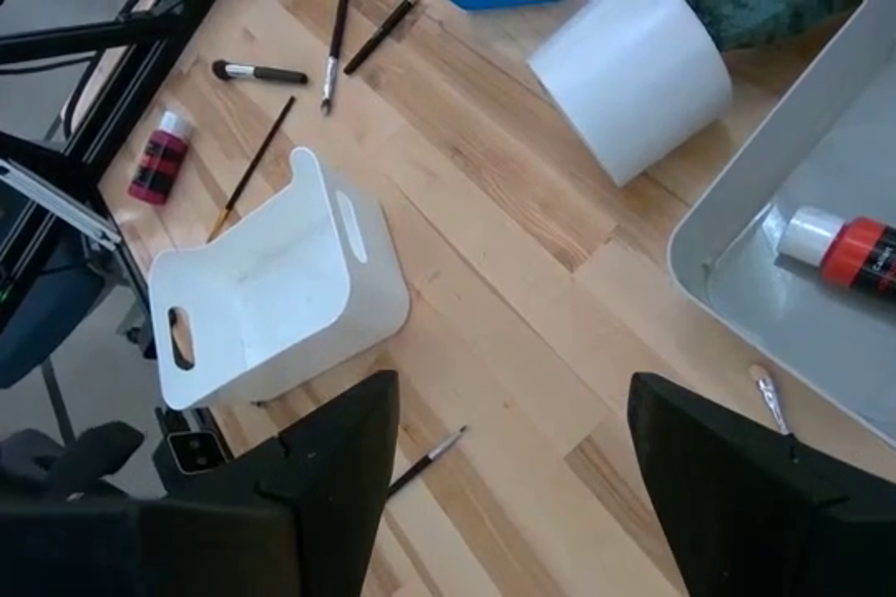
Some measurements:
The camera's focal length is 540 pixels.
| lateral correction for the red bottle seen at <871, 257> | right |
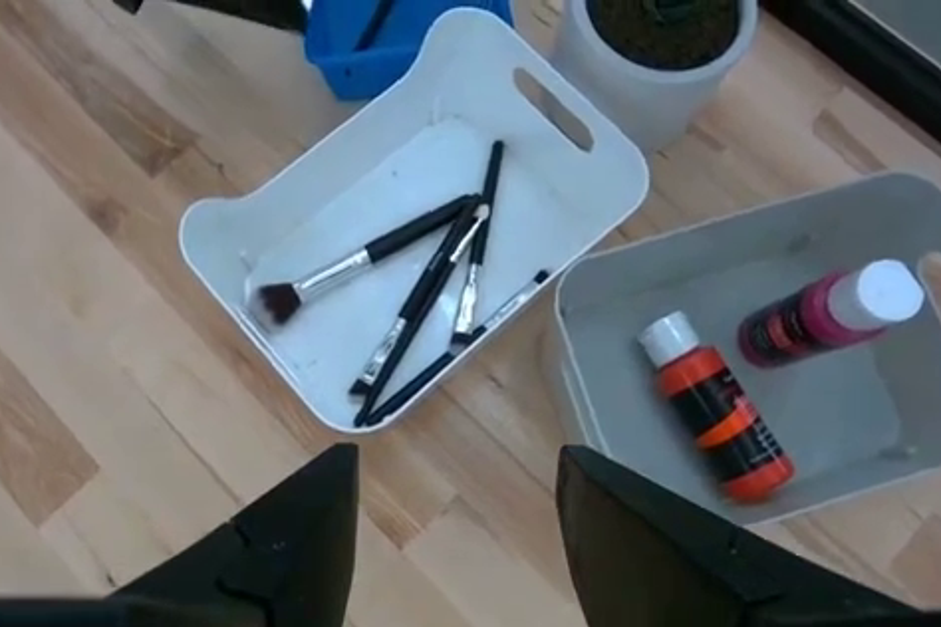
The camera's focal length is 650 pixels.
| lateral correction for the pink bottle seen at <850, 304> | right |
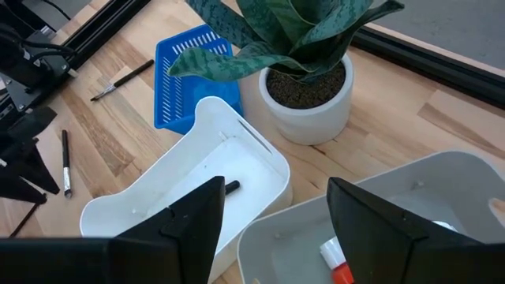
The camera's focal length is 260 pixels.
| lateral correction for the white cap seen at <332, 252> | right |
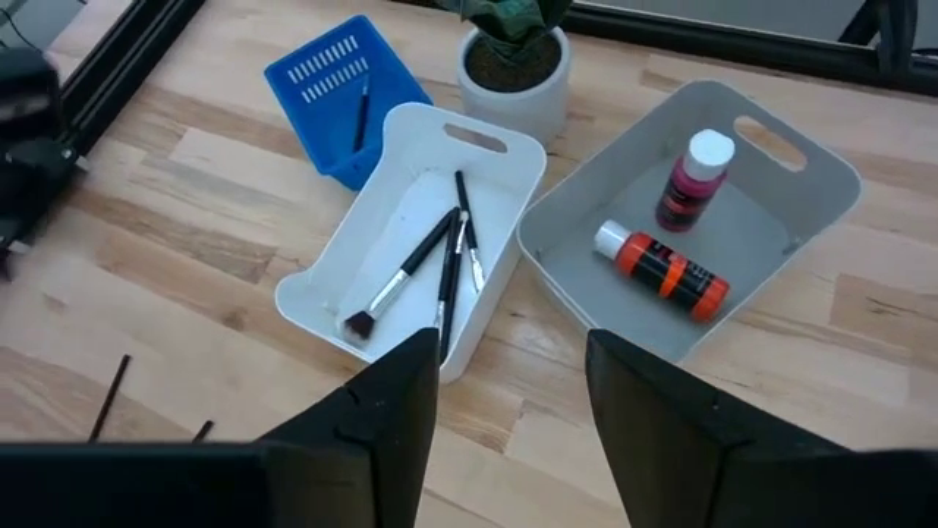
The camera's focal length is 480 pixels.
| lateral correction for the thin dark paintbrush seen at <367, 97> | left |
